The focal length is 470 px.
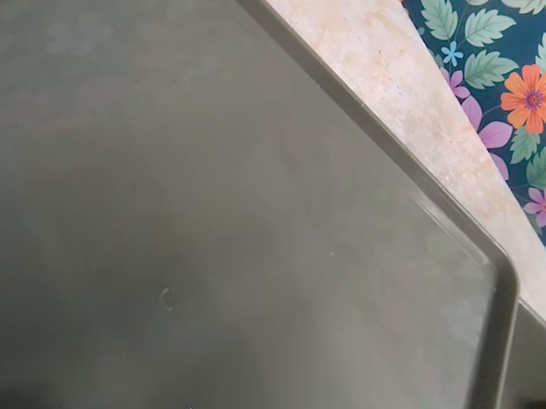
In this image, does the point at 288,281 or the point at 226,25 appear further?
the point at 226,25

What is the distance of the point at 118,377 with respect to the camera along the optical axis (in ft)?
0.38

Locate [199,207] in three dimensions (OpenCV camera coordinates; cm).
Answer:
(-2.0, 0.1, 14.0)

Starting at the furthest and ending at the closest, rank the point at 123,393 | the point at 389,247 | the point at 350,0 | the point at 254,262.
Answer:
the point at 350,0 > the point at 389,247 > the point at 254,262 > the point at 123,393

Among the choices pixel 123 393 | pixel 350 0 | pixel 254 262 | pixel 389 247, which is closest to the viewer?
pixel 123 393

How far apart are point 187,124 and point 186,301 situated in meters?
0.05

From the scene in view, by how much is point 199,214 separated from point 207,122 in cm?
2.8

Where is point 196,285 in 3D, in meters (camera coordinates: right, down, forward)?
(-0.019, 0.020, 0.132)

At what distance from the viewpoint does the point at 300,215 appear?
152 millimetres

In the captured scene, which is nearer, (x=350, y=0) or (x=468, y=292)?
(x=468, y=292)

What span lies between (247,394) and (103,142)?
0.07 metres

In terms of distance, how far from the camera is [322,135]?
0.17 meters

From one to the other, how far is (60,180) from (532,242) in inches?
23.96

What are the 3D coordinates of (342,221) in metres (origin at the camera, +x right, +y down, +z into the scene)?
(0.024, 0.005, 0.159)

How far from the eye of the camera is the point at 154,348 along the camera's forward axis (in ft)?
0.40

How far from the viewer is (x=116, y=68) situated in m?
0.14

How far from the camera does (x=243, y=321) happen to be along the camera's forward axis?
0.435 ft

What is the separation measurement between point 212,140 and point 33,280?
0.06 metres

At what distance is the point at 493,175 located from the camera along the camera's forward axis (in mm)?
591

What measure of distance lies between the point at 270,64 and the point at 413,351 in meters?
0.11

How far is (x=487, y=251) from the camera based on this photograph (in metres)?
0.18

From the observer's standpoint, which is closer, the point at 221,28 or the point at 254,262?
the point at 254,262

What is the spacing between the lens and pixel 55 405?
0.357 ft
